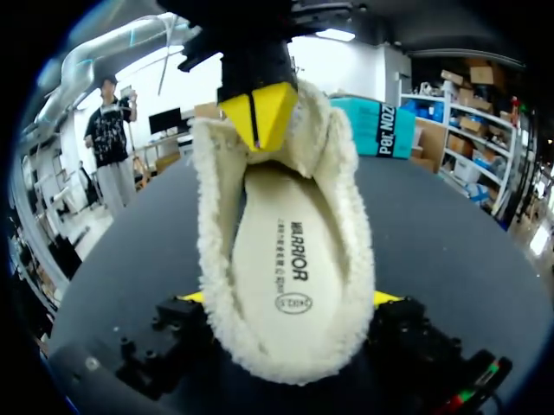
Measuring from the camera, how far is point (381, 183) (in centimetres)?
26.5

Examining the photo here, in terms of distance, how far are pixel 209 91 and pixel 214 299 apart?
12.103ft

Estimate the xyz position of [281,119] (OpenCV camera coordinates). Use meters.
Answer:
(-0.004, -0.055, 0.087)

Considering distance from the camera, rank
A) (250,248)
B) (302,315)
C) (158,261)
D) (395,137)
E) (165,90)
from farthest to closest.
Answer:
1. (165,90)
2. (395,137)
3. (158,261)
4. (250,248)
5. (302,315)

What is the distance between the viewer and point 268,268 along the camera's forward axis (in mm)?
95

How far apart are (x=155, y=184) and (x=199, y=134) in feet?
1.020

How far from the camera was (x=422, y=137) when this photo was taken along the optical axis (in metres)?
1.576

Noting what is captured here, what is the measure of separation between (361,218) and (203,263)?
0.073 m

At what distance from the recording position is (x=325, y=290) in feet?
0.268

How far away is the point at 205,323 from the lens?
2.62 inches

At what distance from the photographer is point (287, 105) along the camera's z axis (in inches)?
3.31

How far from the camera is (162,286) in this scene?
0.109 meters

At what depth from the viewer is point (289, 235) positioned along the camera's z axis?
0.371 ft

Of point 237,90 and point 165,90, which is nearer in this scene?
point 237,90

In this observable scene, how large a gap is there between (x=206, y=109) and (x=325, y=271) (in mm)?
2004

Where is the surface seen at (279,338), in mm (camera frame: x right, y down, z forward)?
(-4, 48, 63)

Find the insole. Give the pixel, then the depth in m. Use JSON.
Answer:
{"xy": [290, 260], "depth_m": 0.099}

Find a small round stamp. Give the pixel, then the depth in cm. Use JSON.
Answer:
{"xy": [290, 302], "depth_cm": 7.8}

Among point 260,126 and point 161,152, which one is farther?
point 161,152
